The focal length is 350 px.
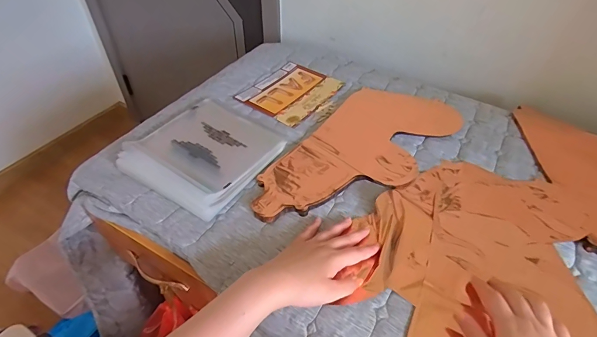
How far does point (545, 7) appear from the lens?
2.481 ft

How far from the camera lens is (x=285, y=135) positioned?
26.17 inches

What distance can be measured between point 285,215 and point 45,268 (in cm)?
106.9

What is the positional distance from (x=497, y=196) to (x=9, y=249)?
1563 millimetres

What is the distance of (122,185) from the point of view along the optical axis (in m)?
0.575

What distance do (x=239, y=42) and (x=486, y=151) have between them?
3.048 feet

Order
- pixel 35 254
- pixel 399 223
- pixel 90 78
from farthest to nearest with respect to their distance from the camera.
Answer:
1. pixel 90 78
2. pixel 35 254
3. pixel 399 223

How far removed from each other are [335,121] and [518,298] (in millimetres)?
421

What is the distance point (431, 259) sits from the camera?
0.480m

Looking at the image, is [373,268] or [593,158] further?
[593,158]

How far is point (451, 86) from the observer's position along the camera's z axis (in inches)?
35.10

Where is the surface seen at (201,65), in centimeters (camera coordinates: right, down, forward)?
(-48.2, -51.0, 176.4)

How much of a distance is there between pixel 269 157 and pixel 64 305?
3.470 ft

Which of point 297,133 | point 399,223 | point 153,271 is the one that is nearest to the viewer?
point 399,223

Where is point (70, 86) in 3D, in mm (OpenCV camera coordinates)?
(-991, -359, 1561)

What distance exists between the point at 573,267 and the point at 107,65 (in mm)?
1882

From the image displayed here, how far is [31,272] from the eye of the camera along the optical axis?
1.132 meters

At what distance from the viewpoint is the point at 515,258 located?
1.610 feet

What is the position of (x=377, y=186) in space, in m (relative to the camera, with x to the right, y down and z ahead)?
(0.129, 0.030, 0.578)

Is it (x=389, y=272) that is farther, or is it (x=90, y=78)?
(x=90, y=78)

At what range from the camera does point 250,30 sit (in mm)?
1175

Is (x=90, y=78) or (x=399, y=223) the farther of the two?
(x=90, y=78)

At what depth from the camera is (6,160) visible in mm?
1441
